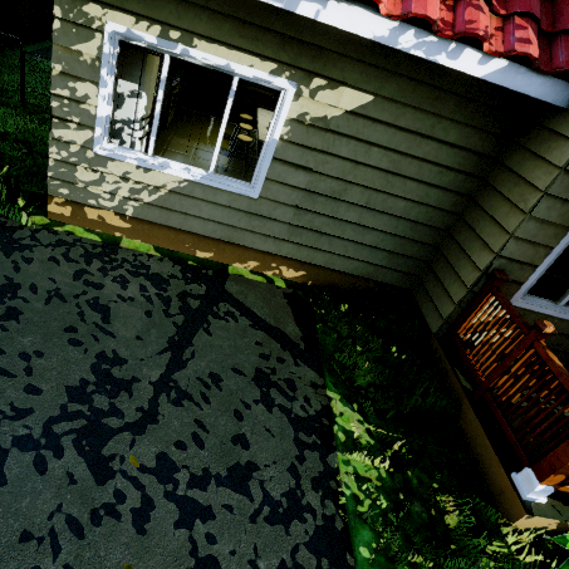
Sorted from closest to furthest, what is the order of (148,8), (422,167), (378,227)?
(148,8), (422,167), (378,227)

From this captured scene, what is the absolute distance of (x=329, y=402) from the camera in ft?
14.0

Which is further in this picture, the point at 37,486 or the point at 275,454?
the point at 275,454

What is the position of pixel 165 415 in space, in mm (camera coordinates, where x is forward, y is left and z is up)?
(3476, 1034, -1105)

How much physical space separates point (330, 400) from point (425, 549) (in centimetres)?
136

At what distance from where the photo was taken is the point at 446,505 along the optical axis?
3.84m

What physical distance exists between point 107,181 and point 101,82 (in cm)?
114

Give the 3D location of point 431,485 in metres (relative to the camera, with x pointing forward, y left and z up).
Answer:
(3.99, -1.31, -1.80)

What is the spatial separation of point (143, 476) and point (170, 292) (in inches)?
81.4

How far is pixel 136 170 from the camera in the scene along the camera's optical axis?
452 centimetres

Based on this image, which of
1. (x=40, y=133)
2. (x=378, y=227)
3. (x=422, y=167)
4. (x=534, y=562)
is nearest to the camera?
(x=534, y=562)

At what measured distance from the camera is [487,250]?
464 cm

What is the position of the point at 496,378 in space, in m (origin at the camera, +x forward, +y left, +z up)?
(4.31, -2.07, -0.90)

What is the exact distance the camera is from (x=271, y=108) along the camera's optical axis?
9.21 meters

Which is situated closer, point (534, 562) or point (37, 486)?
point (37, 486)

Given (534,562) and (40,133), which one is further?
(40,133)

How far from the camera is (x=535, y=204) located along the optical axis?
4170 millimetres

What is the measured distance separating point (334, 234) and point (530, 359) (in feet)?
7.94

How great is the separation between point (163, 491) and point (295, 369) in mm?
1811

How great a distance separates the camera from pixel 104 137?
14.0ft

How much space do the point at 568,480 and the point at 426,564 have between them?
1404 millimetres

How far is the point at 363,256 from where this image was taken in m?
5.50

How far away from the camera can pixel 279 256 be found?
545 centimetres
